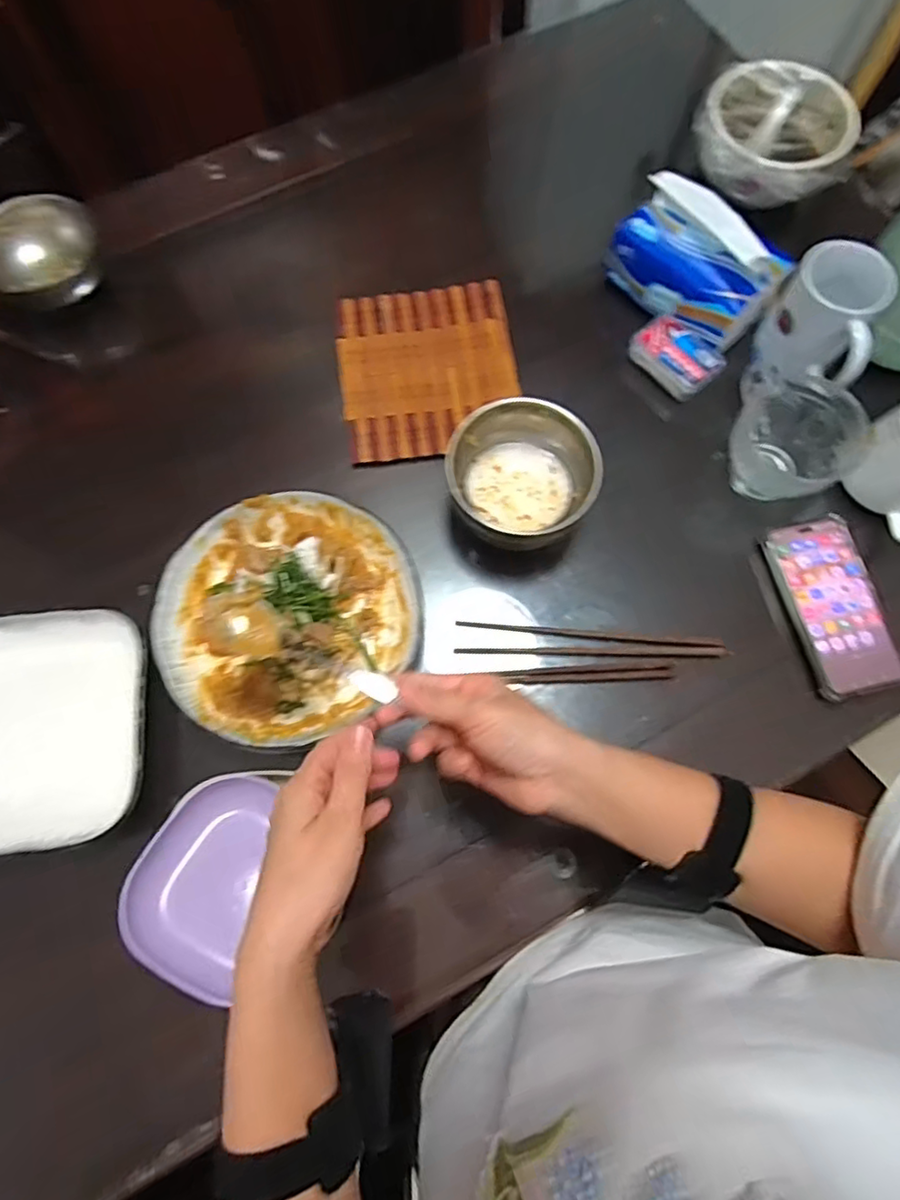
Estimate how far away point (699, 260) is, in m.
0.580
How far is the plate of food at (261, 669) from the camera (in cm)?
53.2
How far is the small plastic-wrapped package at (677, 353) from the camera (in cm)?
64.0
